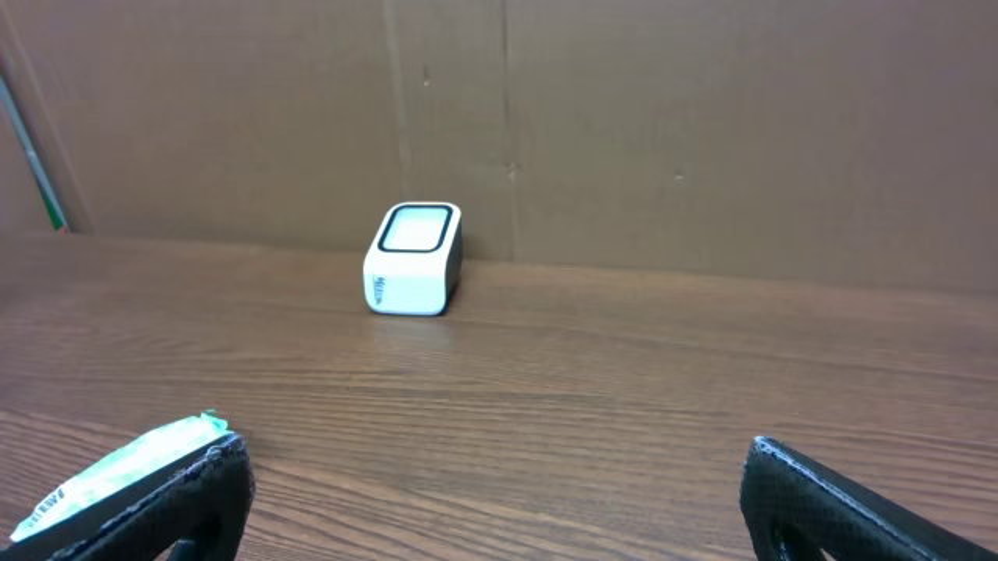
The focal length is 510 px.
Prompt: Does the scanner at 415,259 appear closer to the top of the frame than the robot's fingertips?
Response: yes

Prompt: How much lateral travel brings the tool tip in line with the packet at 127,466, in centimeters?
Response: 21.9 cm to the left

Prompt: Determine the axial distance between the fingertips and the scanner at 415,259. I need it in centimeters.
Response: 41.3 cm

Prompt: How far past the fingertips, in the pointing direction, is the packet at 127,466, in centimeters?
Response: 15.0 cm

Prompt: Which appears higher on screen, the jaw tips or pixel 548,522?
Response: the jaw tips

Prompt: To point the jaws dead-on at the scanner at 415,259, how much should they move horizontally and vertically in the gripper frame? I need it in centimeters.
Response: 8.5 cm to the left; 12.9 cm down

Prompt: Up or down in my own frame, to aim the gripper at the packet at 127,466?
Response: down

